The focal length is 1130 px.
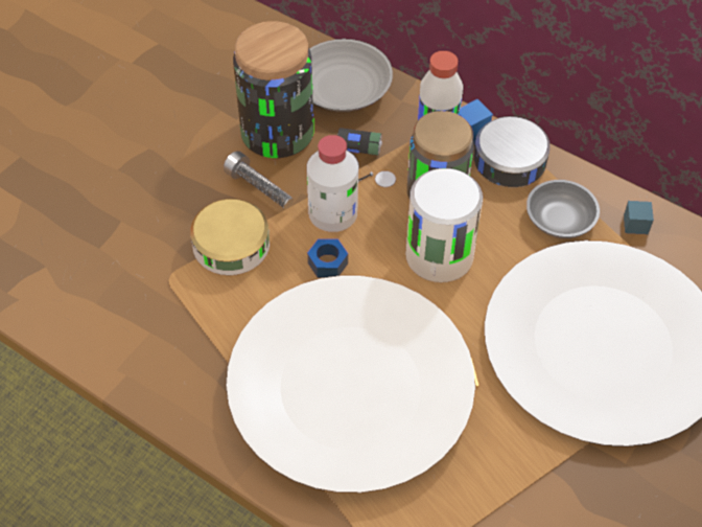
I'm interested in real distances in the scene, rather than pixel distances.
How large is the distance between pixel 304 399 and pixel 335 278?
0.141 metres

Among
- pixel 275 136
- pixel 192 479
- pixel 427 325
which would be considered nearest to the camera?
pixel 427 325

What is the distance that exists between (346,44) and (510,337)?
45.9cm

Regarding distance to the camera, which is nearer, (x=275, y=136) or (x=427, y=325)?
(x=427, y=325)

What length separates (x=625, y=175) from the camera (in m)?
1.781

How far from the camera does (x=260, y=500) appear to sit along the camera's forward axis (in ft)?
3.549

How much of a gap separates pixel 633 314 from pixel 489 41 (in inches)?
27.01

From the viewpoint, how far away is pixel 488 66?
1793mm

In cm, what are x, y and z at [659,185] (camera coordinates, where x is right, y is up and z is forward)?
(47.6, 12.0, 175.2)

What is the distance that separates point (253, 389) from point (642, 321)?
1.363 ft

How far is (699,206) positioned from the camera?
5.684 ft

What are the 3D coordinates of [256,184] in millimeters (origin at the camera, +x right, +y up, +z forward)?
(-108, 90, 1284)

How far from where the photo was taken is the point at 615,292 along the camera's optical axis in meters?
1.217

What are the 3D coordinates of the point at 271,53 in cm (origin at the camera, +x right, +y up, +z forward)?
(-8.7, 22.9, 123.4)

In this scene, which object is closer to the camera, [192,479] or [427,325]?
[427,325]

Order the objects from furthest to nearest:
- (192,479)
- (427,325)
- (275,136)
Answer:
(192,479), (275,136), (427,325)

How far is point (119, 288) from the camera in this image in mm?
1225

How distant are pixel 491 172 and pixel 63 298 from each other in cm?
49.8

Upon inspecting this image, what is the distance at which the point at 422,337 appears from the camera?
117.4 centimetres

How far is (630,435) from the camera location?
3.630 ft

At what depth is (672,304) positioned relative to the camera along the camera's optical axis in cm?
120.1

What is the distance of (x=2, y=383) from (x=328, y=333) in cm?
116.2
